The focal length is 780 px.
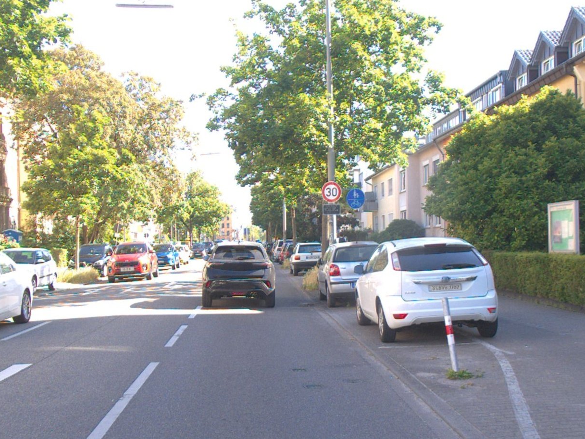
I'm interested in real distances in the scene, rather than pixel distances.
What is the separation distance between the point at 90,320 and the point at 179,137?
142 ft

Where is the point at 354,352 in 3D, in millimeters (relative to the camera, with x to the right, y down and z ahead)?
(849, 1749, 10721)

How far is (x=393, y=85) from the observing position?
24.2 meters

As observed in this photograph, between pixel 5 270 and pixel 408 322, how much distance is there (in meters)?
7.71

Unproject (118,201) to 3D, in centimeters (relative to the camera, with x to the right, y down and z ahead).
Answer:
(-1084, -105, 4826)

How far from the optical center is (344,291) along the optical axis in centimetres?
1814

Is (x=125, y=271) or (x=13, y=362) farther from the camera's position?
(x=125, y=271)

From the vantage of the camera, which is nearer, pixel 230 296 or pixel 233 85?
pixel 230 296

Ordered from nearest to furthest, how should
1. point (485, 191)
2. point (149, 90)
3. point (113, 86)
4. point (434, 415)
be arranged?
1. point (434, 415)
2. point (485, 191)
3. point (113, 86)
4. point (149, 90)

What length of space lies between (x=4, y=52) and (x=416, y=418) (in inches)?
602

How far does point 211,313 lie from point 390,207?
59.1m

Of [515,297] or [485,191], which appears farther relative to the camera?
[485,191]

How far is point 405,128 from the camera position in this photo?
26.8 meters

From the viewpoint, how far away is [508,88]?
143 feet

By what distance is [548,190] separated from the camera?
1955 centimetres

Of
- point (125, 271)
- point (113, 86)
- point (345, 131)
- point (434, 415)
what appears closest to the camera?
point (434, 415)

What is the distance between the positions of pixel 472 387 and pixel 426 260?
3.64 m

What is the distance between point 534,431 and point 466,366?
10.1 feet

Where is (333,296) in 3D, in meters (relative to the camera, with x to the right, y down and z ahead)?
(0.97, 1.74, 18.33)

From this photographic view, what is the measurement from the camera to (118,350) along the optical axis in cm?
1114

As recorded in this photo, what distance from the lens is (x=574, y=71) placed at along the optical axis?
31962mm

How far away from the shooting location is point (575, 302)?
1486 cm

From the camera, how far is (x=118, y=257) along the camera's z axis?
33.5m
